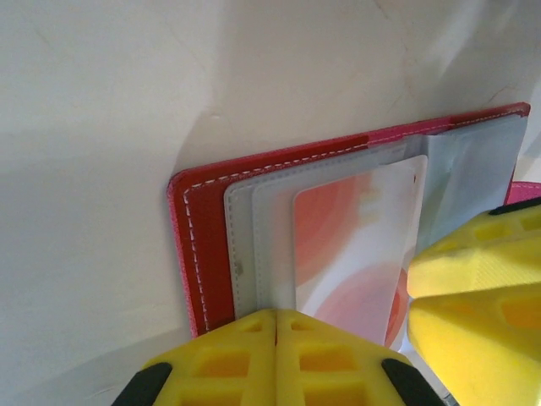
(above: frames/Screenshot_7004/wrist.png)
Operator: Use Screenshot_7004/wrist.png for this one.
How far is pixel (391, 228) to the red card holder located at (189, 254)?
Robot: 7.4 cm
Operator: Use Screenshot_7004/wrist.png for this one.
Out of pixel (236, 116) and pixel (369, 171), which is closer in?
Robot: Pixel (236, 116)
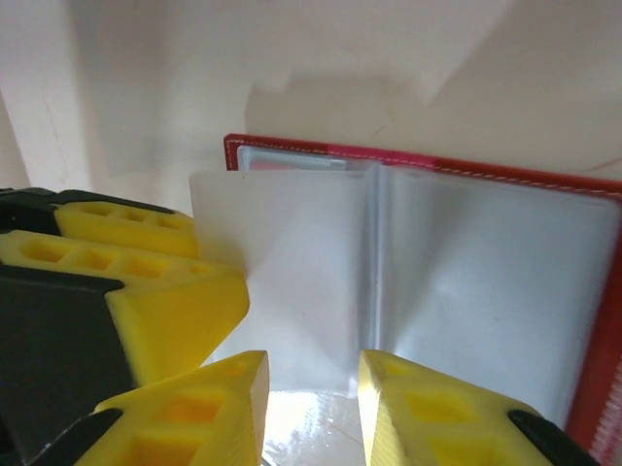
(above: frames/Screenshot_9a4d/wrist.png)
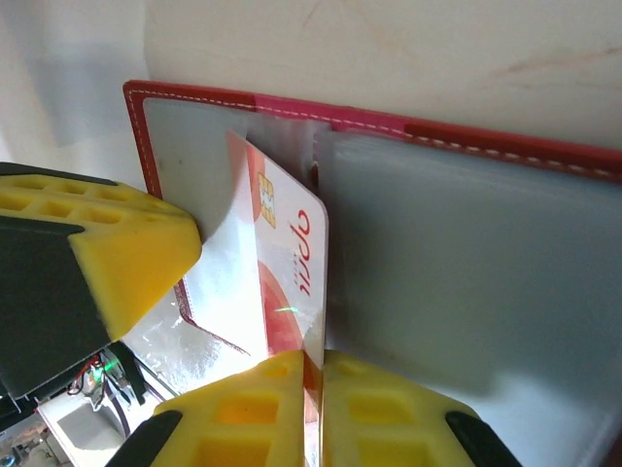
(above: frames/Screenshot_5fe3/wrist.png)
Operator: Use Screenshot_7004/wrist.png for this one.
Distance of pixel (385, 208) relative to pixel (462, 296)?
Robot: 3.6 cm
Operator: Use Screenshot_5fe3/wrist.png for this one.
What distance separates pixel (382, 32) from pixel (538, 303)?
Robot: 5.5 cm
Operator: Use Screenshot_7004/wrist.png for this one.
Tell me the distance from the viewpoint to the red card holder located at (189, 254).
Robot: 7.4 cm
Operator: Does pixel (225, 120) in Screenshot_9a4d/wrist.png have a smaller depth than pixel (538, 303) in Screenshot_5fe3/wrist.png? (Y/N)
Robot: N
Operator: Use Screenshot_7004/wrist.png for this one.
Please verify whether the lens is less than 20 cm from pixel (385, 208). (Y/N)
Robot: Y
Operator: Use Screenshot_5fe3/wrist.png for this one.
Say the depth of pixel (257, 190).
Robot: 9.5 cm
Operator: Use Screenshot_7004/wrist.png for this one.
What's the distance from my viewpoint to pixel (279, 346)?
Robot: 6.9 cm
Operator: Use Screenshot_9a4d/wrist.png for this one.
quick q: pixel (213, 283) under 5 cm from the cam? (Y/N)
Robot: N
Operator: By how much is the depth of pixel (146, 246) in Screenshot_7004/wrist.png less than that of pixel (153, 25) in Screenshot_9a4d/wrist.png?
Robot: 12.7 cm
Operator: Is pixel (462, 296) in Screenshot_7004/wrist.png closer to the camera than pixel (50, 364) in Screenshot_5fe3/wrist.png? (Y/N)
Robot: Y
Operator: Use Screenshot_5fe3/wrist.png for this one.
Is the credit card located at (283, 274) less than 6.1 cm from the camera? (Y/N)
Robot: N
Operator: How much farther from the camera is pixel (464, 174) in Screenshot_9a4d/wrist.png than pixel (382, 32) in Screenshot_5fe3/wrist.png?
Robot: 3.9 cm
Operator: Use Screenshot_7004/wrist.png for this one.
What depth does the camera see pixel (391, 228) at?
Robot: 11.7 cm
